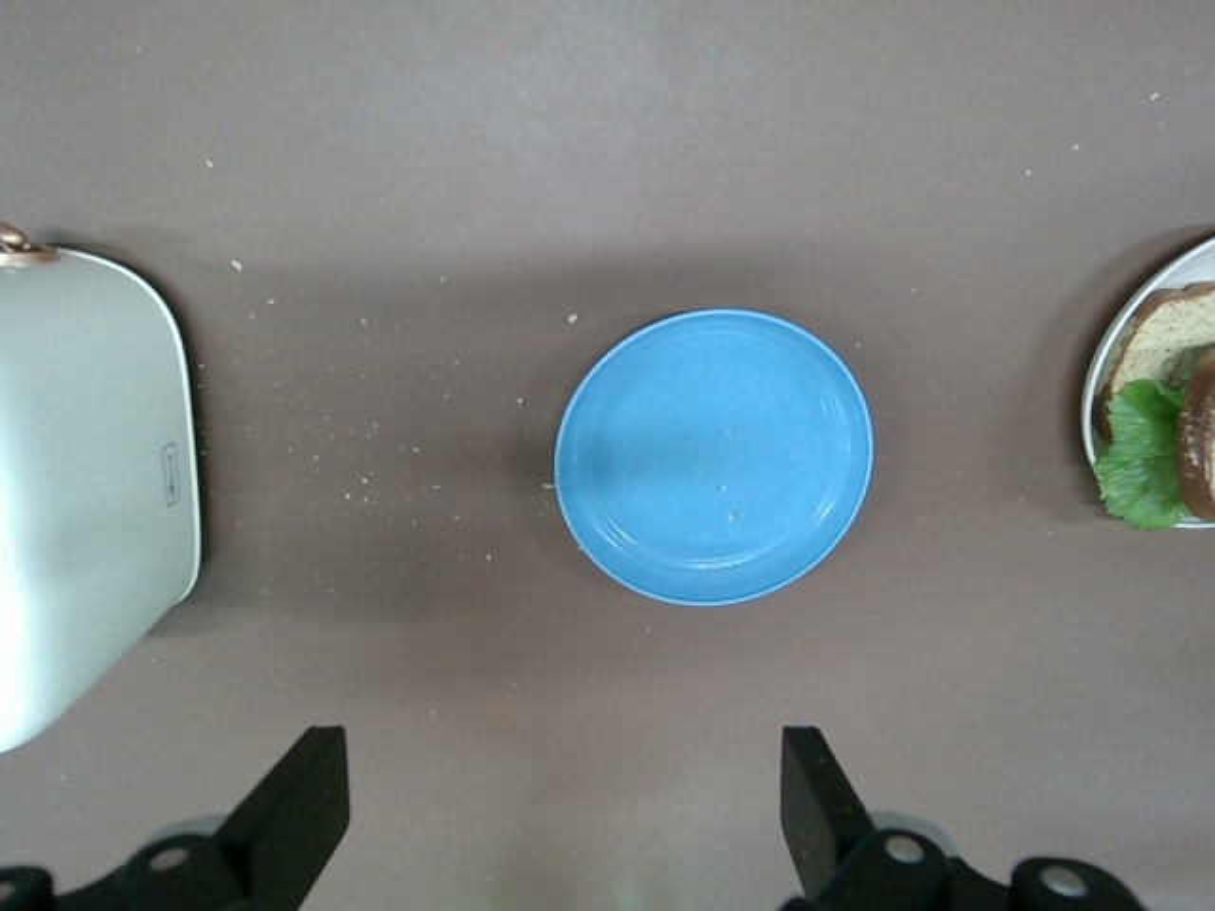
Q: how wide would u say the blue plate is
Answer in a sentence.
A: From the image, the width of the blue plate is estimated at 7.8in.
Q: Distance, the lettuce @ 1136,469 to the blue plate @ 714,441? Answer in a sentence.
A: The lettuce @ 1136,469 and the blue plate @ 714,441 are 10.4in apart.
